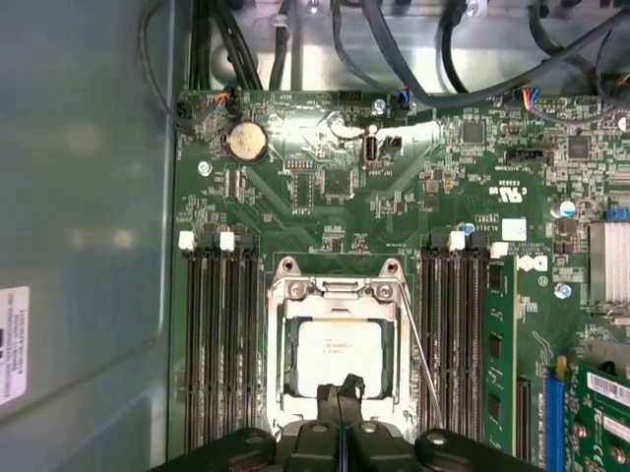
How far from the camera would you say the thin retention lever at (418, 344) is?
[a] 20.6 cm
[b] 36.8 cm
a

I need the actual distance from the thin retention lever at (418, 344) to the motherboard socket at (281, 394), not the on-screen one.
[a] 3.6 cm
[b] 7.7 cm
[c] 16.7 cm
[d] 1.6 cm
b

As seen in the photo, which lies farther from the camera: pixel (248, 446) or the cpu at (340, 355)?
[a] pixel (248, 446)
[b] the cpu at (340, 355)
b

In terms of distance to the camera, which is greater: pixel (17, 88) or the motherboard socket at (281, 394)?
[a] pixel (17, 88)
[b] the motherboard socket at (281, 394)
b

the depth at pixel (472, 195)?
[a] 21.2 cm
[b] 14.4 cm
a

Relative to the camera, is pixel (55, 106) farther off than pixel (478, 183)?
[a] Yes
[b] No
b

